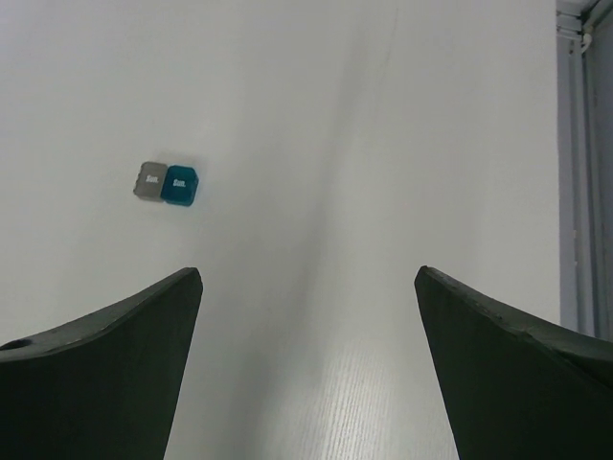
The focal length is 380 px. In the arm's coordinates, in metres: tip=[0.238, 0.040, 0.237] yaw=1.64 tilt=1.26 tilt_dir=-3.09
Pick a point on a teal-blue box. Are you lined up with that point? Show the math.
Teal-blue box: pixel (179, 187)
Spot straight below the gripper: (300, 334)
Gap right in the picture ≈ -0.125 m
Gap up in the picture ≈ 0.141 m
Picture right, in the arm's axes = (cos(yaw), sin(yaw)) = (cos(1.64), sin(1.64)) = (-0.069, 0.998)
Picture up, in the arm's axes = (-sin(yaw), cos(yaw)) = (-0.998, -0.069)
Move = gap right * picture right + gap up * picture up = -0.125 * (-0.069, 0.998) + 0.141 * (-0.998, -0.069) = (-0.132, -0.134) m
Target = tip + move = (0.238, 0.040) + (-0.132, -0.134) = (0.106, -0.094) m
Length of the move = sqrt((-0.132)^2 + (-0.134)^2) = 0.188 m
Lined up (within 0.02 m)? 0.188 >= 0.02, so no
